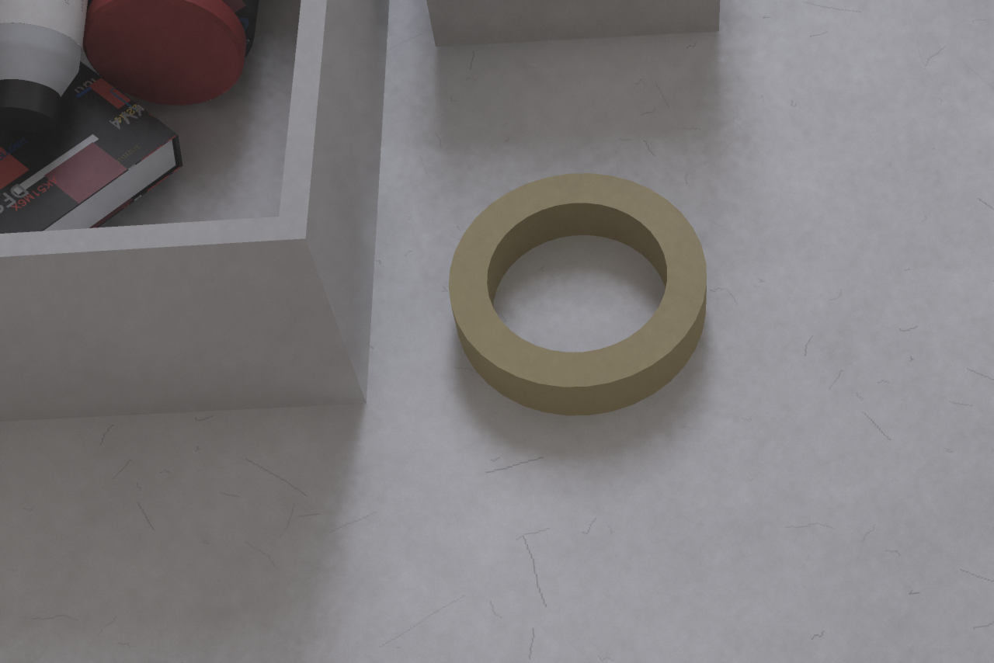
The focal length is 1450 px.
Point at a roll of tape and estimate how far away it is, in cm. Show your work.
Location: (592, 370)
Edges: (450, 294), (706, 294)
Span in the image = 706 − 450 = 256 px
True span ≈ 10.7 cm
Depth = focal length × true span / span in the image = 1450 × 10.7 / 256 = 60.6 cm
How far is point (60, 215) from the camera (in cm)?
63.1
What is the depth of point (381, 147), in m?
0.688
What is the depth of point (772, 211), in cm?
64.5
